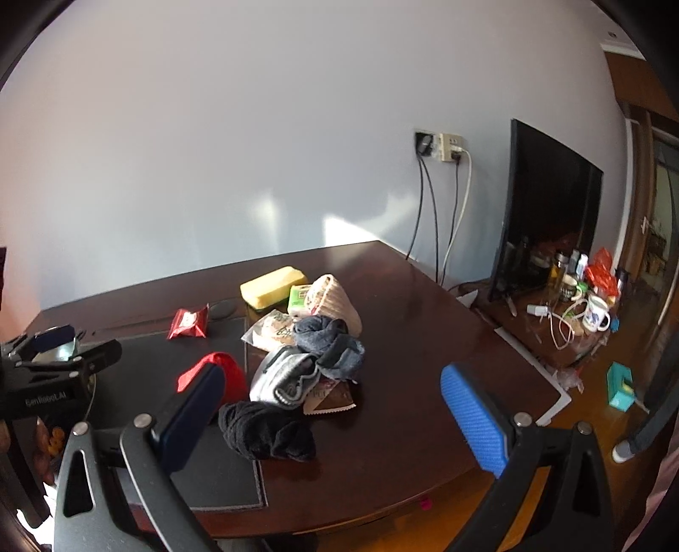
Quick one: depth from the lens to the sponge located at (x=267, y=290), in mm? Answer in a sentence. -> Seen from the camera, the sponge located at (x=267, y=290) lies at a depth of 423 mm.
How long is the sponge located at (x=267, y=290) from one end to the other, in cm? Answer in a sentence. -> Physically, the sponge located at (x=267, y=290) is about 11.3 cm in length.
